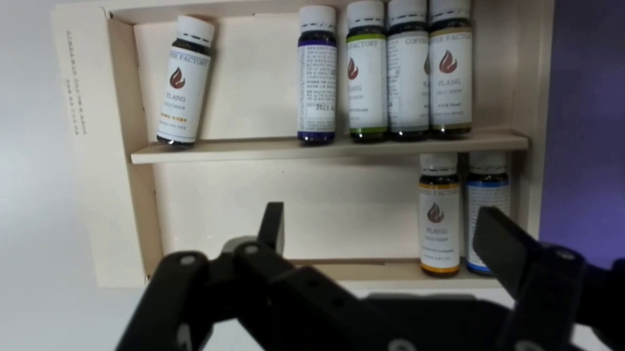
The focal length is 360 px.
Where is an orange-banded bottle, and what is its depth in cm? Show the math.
Position in the image: (439, 229)
Endpoints: (440, 154), (440, 276)
Span in the image = 276 - 154 = 122 px
Physical span ≈ 7.7 cm
Distance from the camera = focal length · physical span / span in the image = 360 · 7.7 / 122 = 22.7 cm
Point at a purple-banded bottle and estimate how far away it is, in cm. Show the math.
Position in the image: (317, 88)
Endpoints: (298, 74), (337, 74)
Span in the image = 337 - 298 = 39 px
Physical span ≈ 2.3 cm
Distance from the camera = focal length · physical span / span in the image = 360 · 2.3 / 39 = 21.2 cm
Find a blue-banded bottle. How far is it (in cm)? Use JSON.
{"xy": [488, 195], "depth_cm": 21.3}
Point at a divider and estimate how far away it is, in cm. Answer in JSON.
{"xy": [273, 149], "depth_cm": 22.0}
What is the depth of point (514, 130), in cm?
22.0
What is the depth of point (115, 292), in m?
0.276
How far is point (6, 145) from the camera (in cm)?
26.0
